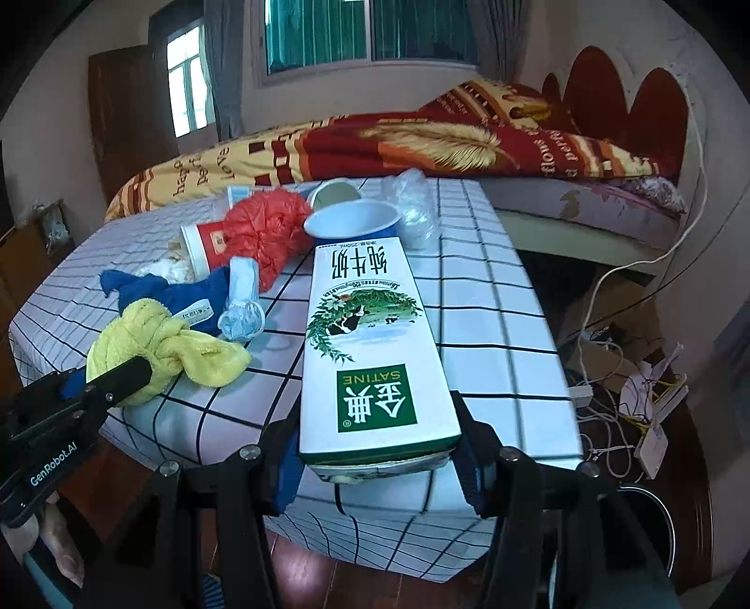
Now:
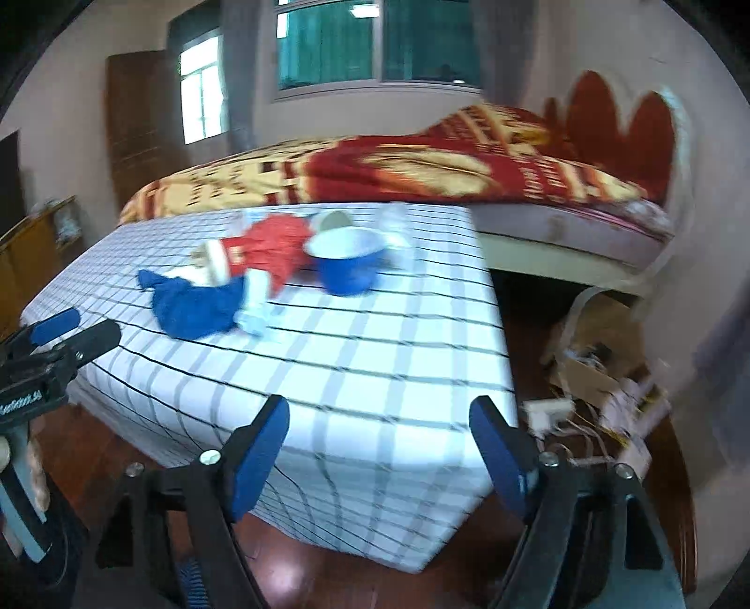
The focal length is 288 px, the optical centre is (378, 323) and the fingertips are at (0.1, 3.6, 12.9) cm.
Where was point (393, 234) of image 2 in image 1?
[408, 207]
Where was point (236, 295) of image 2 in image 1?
[218, 292]
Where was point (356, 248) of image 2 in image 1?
[366, 225]
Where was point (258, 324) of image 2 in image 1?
[243, 328]
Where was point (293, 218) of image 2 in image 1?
[285, 193]
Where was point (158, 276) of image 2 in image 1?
[126, 276]
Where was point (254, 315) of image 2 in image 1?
[236, 317]
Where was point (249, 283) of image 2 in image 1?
[231, 275]
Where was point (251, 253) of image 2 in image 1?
[235, 238]
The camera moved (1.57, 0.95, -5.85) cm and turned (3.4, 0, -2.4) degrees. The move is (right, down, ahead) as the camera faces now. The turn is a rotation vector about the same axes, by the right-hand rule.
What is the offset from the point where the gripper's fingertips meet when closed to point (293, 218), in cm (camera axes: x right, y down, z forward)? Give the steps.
Same point in image 1: (285, 193)
Lens distortion: too large to triangulate
Depth ~ 29.9 cm
Right of the camera ~ -9.5 cm
Down from the camera ~ -11.8 cm
From the fingertips = (right, down, depth) - fingertips = (-9.5, -11.8, 29.9) - (0.1, 3.6, 12.9) = (-9.6, -15.4, 17.0) cm
Would the fingertips close on that exact spot? no
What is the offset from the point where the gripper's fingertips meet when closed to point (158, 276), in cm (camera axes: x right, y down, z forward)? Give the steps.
Same point in image 1: (126, 276)
Lens distortion: too large to triangulate
Depth ~ 22.7 cm
Right of the camera ~ -22.3 cm
Down from the camera ~ -4.7 cm
From the fingertips = (right, down, depth) - fingertips = (-22.3, -4.7, 22.7) - (0.1, 3.6, 12.9) = (-22.4, -8.3, 9.8) cm
Would the fingertips close on that exact spot? no
